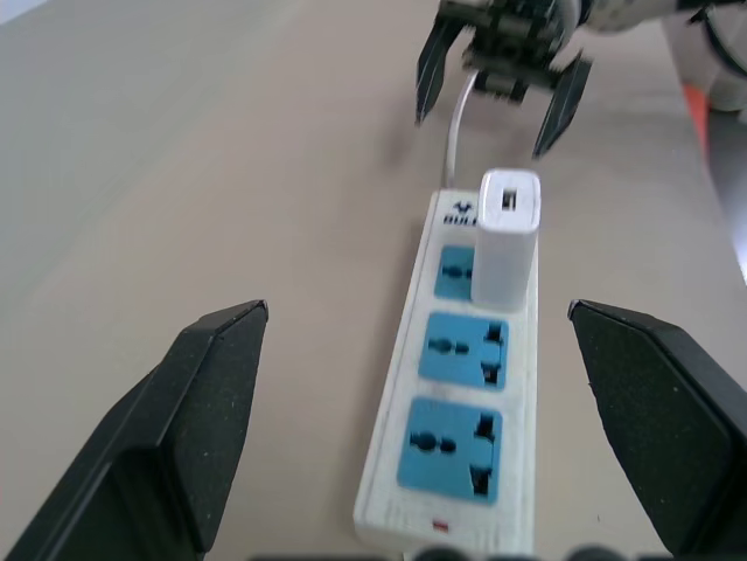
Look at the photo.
Operator: To look directly at the white charger, should a person facing the camera head-on turn right or left?
Robot: left
Operator: In a y-up frame laid over the photo, is the y component of the offset vector from the white charger toward the power strip negative or positive?
Robot: negative
Operator: To put the white charger dead centre, is aiming the camera a bit more to the left the correct fix?
Robot: no
